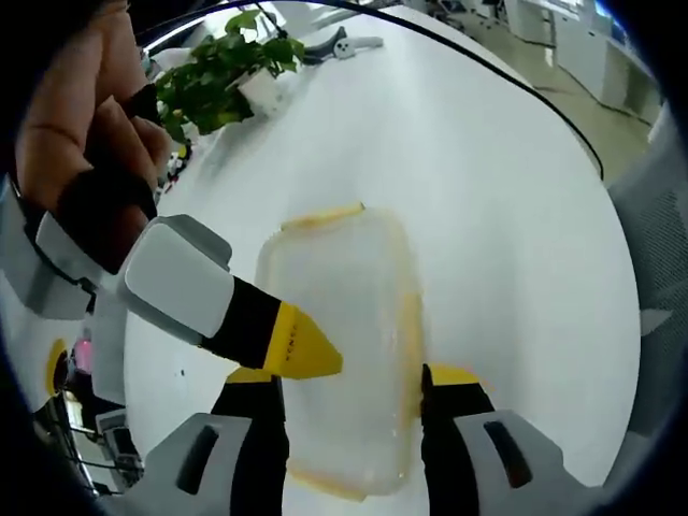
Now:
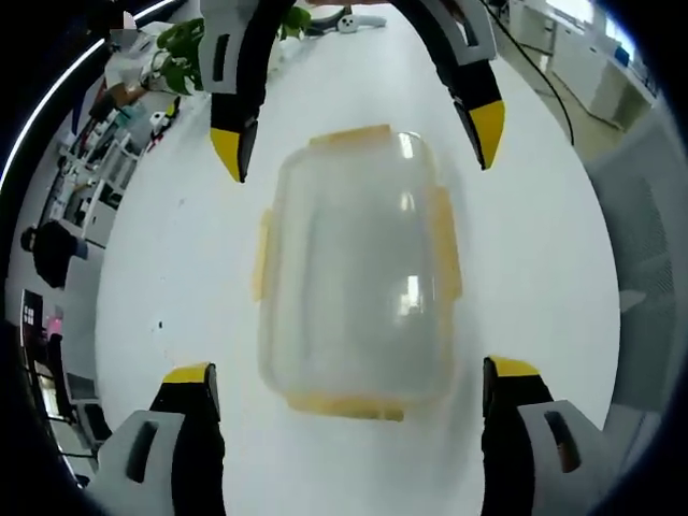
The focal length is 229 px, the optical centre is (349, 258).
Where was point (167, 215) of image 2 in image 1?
hidden
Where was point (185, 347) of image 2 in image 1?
[204, 395]
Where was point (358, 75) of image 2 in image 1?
[353, 115]
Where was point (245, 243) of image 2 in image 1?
hidden
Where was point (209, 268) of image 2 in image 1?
hidden
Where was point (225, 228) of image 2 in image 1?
hidden
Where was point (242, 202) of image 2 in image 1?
[245, 268]
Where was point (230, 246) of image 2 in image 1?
hidden
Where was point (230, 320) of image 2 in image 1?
hidden
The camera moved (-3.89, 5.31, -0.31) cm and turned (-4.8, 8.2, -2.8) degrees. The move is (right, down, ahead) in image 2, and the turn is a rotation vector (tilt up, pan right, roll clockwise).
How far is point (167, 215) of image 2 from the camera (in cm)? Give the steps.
Match in image 1: hidden, so can't triangulate
Estimated depth ≈ 31.2 cm
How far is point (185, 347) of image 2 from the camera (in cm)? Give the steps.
Match in image 1: (204, 395)
Lens distortion: too large to triangulate
Estimated depth ≈ 21.8 cm
